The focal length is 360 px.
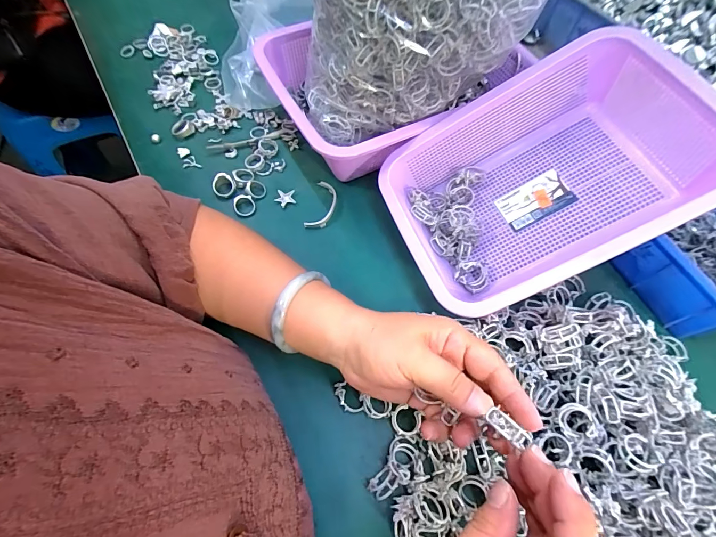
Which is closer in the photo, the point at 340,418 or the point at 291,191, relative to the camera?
the point at 340,418

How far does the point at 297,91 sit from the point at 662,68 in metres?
0.375

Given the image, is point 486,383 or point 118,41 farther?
point 118,41

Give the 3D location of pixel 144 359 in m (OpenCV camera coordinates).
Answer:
(-0.119, 0.051, 0.201)

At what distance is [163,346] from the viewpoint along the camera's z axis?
223 millimetres

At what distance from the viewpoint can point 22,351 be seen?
0.156m

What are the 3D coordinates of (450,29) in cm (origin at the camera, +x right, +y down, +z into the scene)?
(7.7, -19.8, 29.7)

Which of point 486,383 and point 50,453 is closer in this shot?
point 50,453

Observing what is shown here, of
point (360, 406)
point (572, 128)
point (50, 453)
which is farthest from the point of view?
point (572, 128)

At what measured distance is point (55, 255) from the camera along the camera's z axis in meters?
0.182

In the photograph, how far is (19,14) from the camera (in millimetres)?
629

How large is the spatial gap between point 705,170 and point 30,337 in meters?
0.475

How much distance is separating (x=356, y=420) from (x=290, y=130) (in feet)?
1.146

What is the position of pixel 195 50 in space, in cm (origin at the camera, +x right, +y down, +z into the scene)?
(-23.3, -31.3, 51.7)

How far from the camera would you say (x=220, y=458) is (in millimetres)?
202

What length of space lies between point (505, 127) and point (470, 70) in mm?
77

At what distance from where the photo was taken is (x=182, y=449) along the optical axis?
0.187 meters

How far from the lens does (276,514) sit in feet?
0.732

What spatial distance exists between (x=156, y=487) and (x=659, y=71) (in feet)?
1.570

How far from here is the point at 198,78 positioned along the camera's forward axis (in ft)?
1.627

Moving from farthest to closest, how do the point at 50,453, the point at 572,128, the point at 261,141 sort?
the point at 261,141 → the point at 572,128 → the point at 50,453

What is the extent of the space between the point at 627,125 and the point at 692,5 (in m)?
0.383

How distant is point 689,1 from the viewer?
1.767ft
